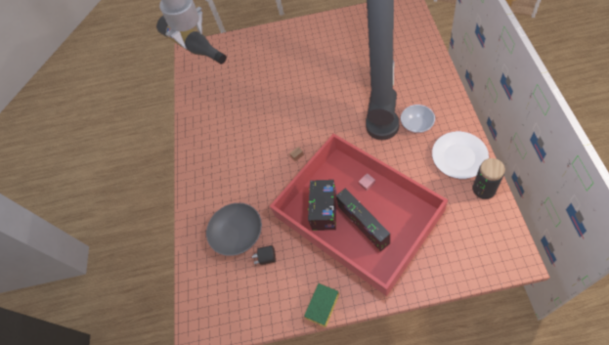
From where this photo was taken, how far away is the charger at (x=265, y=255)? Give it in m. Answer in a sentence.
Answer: In camera coordinates, the charger at (x=265, y=255) has a depth of 1.25m.
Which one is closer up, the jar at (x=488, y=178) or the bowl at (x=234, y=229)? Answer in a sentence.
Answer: Between the jar at (x=488, y=178) and the bowl at (x=234, y=229), the lens is nearest to the jar.
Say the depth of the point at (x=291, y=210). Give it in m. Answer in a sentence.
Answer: The point at (x=291, y=210) has a depth from the camera of 1.35m.
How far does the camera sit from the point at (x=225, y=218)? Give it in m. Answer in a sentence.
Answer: The distance from the camera to the point at (x=225, y=218) is 1.36m.
